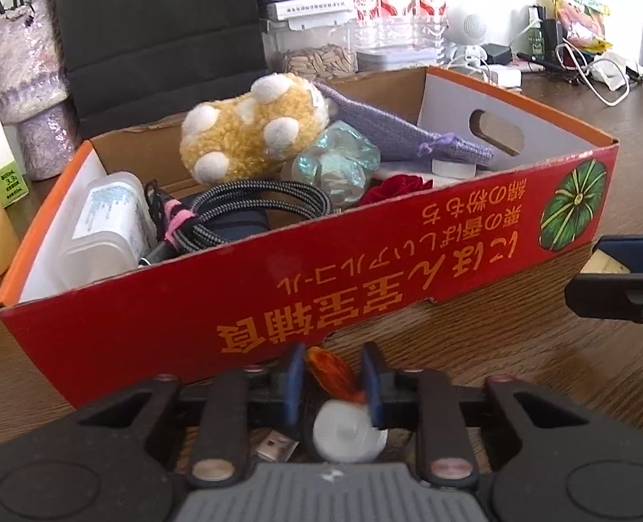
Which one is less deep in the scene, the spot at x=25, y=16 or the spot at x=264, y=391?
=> The spot at x=264, y=391.
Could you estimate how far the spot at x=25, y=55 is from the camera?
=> ~13.9 in.
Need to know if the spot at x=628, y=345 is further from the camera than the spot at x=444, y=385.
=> Yes.
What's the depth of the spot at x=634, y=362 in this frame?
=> ~5.9 in.
